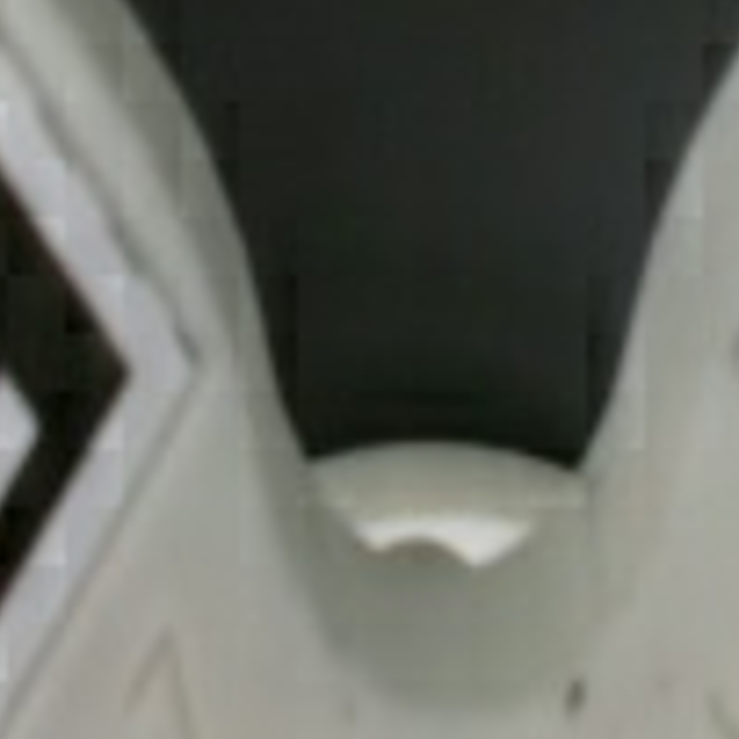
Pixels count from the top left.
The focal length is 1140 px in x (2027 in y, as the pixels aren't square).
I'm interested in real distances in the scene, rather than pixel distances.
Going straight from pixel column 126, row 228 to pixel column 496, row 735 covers 1 inch.
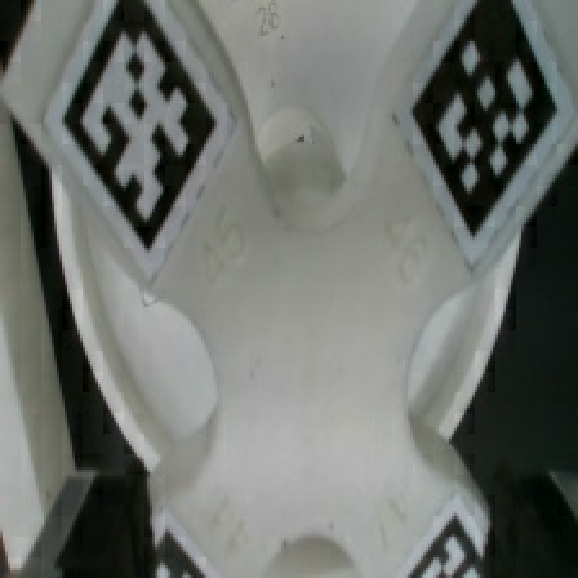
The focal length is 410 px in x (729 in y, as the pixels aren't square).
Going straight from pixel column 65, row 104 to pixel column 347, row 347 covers 2 inches.
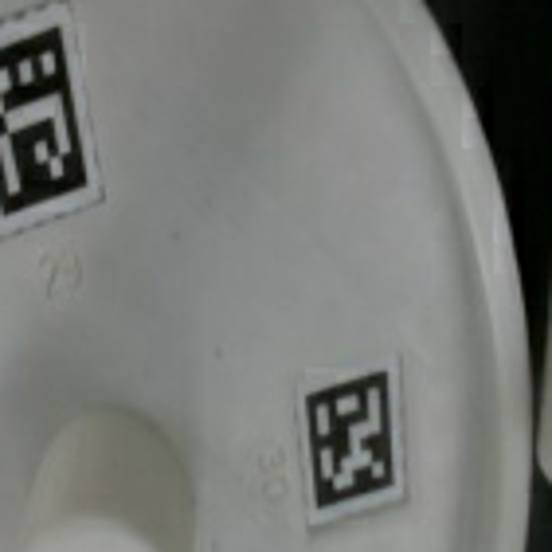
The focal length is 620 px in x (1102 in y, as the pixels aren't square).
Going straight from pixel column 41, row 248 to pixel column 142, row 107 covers 1 inch.
